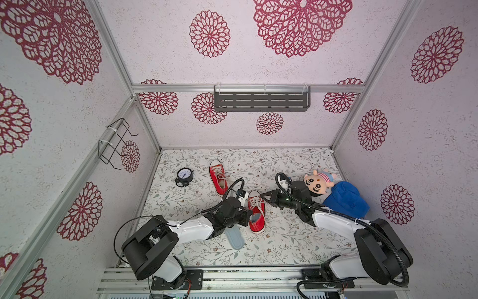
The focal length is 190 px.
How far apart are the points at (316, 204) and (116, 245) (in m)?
0.628
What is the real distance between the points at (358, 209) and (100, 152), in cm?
118.2
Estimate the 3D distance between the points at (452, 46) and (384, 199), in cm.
59.9
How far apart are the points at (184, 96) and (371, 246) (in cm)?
99.7
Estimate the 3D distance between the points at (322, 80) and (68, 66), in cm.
104.8
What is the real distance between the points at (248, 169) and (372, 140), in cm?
66.4
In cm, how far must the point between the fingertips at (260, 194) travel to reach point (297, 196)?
19.6
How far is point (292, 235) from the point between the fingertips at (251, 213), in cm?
21.9
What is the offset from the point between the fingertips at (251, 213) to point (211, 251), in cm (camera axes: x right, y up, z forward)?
-18.1, -16.0, -3.7
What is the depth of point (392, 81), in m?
0.811
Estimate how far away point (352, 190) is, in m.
0.997
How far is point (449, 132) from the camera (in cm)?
59.3
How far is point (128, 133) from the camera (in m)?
0.869
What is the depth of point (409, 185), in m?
0.738
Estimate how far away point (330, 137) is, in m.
1.231
